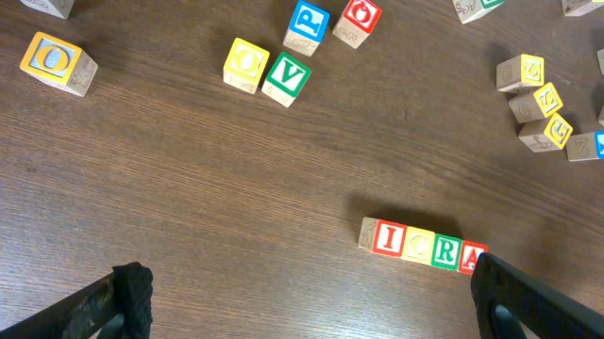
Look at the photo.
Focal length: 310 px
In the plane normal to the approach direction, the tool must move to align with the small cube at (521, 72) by 23.2 cm to the right and 2.4 cm up.
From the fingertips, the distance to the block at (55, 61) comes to 24.0 cm.
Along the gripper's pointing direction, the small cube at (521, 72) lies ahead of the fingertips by 26.4 cm.
